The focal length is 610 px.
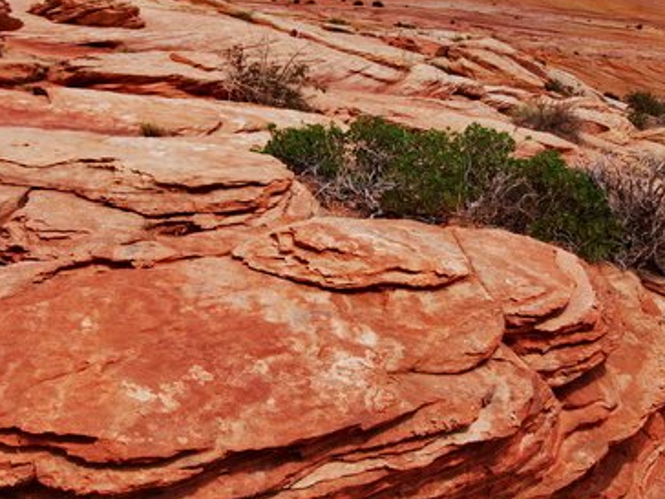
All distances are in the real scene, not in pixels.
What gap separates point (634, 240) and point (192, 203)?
4555 mm

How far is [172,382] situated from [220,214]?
213cm

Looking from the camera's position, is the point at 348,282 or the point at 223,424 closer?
the point at 223,424

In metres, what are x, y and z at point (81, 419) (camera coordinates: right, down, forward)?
(-1.30, 0.87, 3.42)

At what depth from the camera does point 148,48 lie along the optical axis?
39.2ft

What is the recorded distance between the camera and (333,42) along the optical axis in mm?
18003

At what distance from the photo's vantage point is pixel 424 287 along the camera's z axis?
453 centimetres

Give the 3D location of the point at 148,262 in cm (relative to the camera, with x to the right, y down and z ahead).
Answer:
(-132, 7, 464)

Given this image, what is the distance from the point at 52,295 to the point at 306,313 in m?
1.67

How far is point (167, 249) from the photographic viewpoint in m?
4.79

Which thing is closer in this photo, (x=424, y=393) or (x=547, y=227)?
(x=424, y=393)

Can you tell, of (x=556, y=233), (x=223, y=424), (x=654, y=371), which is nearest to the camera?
(x=223, y=424)

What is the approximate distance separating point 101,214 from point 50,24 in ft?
29.2

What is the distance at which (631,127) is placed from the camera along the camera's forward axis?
20590 millimetres

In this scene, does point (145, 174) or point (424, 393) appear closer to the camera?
point (424, 393)

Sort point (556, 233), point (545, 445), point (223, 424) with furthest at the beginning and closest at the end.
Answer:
point (556, 233) > point (545, 445) > point (223, 424)

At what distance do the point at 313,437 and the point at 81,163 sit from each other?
363 cm

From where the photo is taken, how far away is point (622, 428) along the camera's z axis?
15.4ft

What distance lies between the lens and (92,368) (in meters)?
3.69

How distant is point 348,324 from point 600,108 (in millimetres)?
21251

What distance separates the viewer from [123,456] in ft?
10.9

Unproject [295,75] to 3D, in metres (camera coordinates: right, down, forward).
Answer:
(-0.66, -3.32, 11.36)

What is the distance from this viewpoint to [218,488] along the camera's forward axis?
3.46 metres
